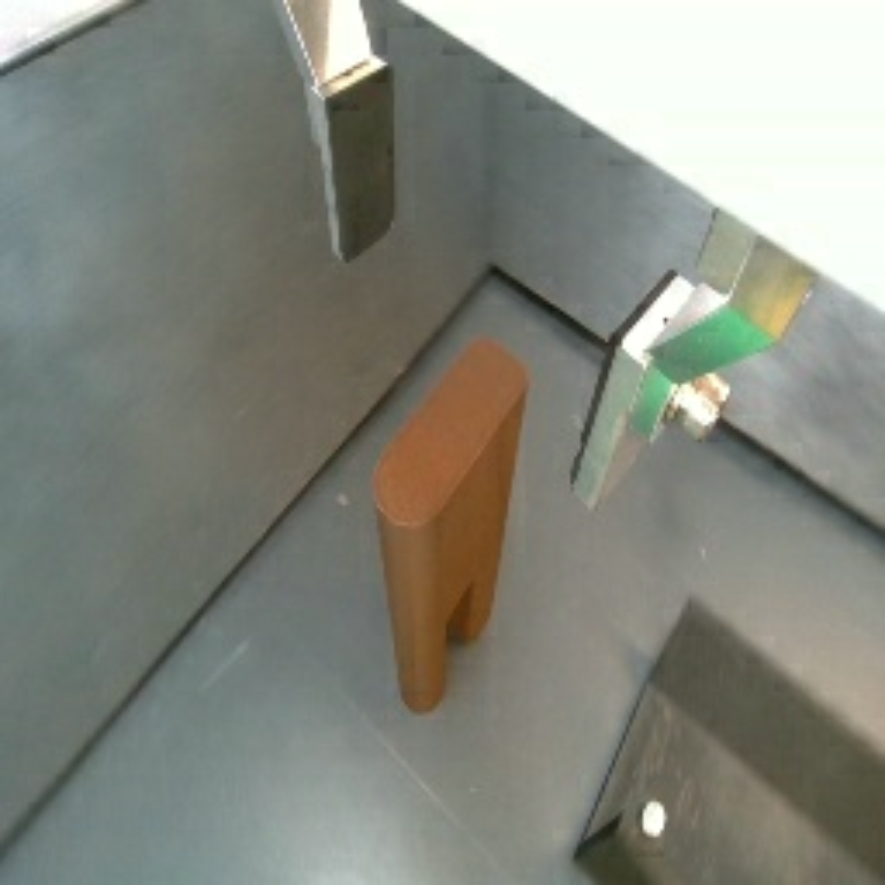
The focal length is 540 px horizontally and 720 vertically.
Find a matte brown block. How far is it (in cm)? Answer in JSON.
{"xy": [444, 482], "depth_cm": 16.5}
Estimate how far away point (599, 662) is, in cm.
29.3
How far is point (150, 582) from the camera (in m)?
0.283
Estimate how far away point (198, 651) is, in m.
0.296
